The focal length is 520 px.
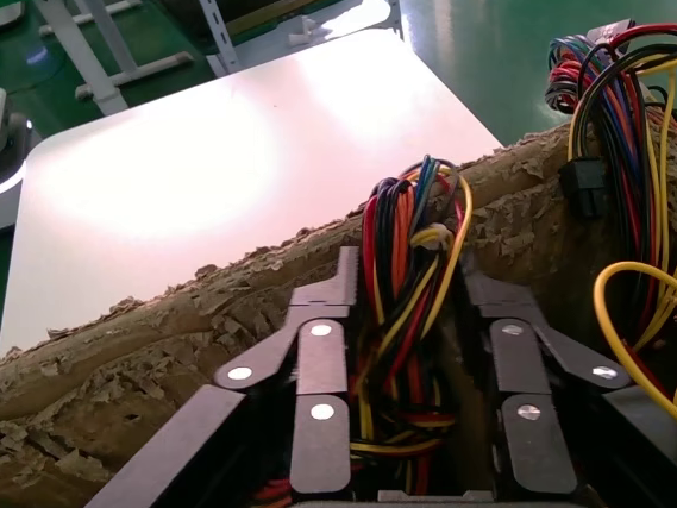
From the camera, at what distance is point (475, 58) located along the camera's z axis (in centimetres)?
200.7

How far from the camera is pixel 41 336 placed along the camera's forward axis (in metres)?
0.566

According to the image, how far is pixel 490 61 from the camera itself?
197.9 centimetres

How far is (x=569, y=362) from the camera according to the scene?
3.75 inches

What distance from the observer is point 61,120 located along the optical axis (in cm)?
216.3

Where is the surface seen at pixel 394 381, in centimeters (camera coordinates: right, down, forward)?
(1.5, 3.4, 13.6)

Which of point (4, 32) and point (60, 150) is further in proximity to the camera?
point (4, 32)

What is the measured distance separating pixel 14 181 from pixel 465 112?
58.42 inches

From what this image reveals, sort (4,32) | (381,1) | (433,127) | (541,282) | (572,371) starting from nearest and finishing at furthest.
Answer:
(572,371), (541,282), (433,127), (381,1), (4,32)

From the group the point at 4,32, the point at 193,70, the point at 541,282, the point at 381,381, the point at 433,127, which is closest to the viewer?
the point at 381,381

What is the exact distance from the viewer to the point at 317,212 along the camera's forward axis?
0.608 m

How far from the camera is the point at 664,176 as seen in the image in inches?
6.35

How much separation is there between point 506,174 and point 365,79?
2.057 ft

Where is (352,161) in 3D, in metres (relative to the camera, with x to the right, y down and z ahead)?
(0.019, -0.116, 0.654)

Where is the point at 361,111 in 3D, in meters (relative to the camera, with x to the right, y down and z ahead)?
(0.032, -0.197, 0.719)

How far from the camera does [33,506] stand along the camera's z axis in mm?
184

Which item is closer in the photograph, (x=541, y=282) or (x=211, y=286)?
(x=211, y=286)

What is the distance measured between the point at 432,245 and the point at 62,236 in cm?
64.6

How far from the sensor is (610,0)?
2.090 m

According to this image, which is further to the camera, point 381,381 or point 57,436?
point 57,436

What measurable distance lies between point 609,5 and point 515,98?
733 millimetres

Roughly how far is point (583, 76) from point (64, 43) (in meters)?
1.286

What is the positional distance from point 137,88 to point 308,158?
6.159 ft
